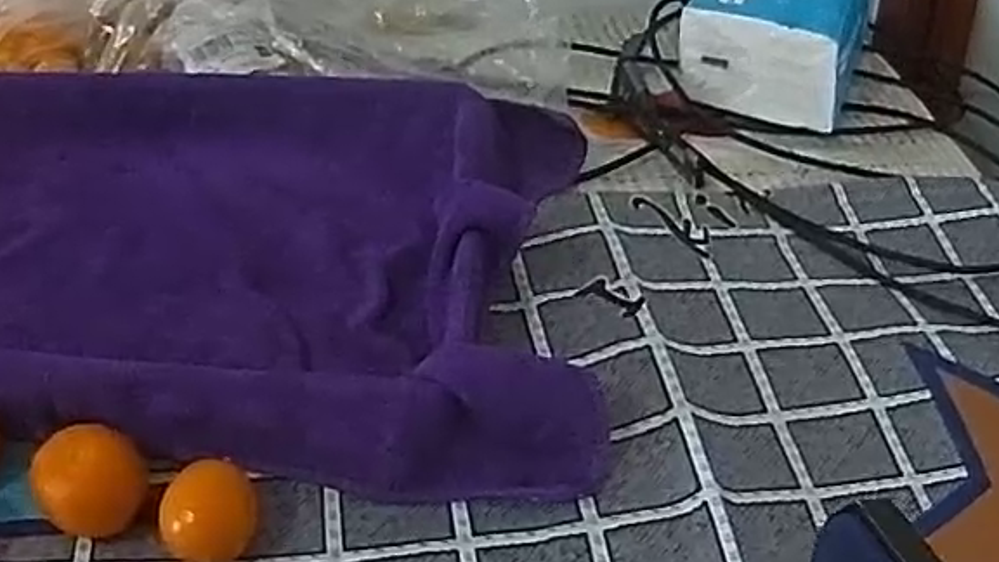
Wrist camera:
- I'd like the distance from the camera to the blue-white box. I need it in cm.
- approx. 51.8 cm
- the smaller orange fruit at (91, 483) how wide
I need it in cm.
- approx. 3.9 cm
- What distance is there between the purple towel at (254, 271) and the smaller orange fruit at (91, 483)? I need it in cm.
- approx. 13.9 cm
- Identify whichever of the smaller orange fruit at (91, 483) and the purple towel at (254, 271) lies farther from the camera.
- the purple towel
